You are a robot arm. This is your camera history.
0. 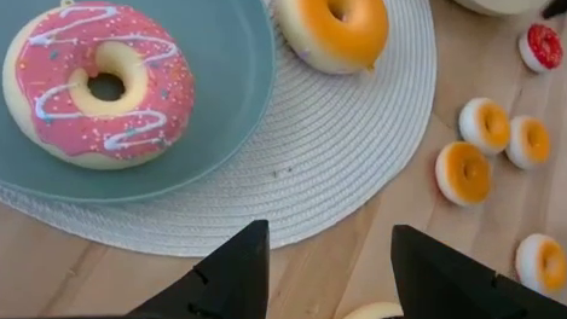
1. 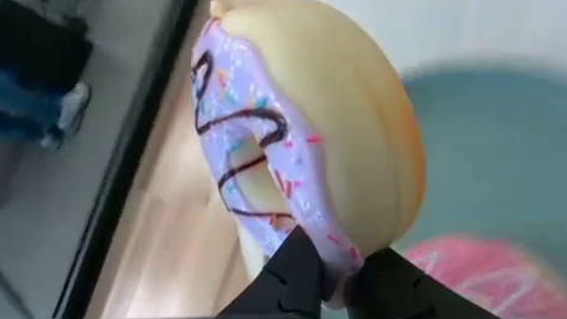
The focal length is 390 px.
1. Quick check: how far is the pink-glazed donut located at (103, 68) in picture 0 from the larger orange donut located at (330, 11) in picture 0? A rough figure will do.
15 centimetres
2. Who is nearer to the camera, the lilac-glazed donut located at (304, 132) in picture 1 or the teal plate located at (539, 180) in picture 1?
the lilac-glazed donut
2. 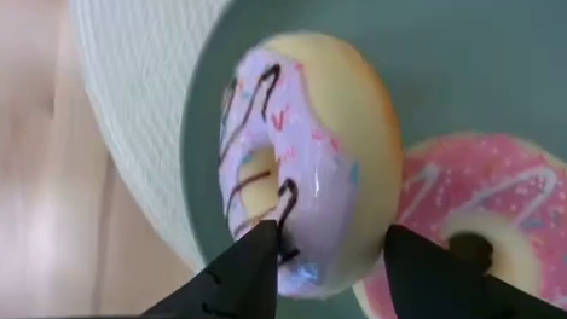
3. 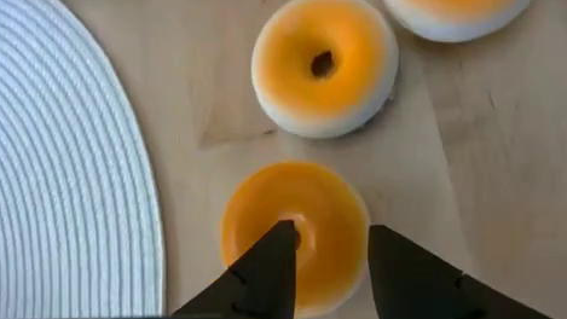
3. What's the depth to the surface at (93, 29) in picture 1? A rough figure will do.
257 centimetres
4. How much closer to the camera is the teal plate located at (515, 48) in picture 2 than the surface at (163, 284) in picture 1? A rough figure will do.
15 centimetres
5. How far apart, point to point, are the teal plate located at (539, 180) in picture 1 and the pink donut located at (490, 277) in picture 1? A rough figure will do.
5 centimetres
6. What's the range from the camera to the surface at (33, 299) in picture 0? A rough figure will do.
18 centimetres
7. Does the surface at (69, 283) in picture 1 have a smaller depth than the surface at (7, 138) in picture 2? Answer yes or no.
no
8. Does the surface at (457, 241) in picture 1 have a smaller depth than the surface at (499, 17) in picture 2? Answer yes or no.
no
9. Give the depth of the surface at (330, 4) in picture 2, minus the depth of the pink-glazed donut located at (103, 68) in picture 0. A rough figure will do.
-5 centimetres
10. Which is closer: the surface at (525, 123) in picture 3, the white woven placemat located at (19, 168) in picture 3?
the surface at (525, 123) in picture 3
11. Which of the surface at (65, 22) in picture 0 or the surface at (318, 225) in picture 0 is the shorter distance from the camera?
the surface at (65, 22) in picture 0
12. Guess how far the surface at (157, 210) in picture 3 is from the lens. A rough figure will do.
16 centimetres
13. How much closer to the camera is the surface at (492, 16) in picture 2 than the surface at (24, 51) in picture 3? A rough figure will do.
6 centimetres
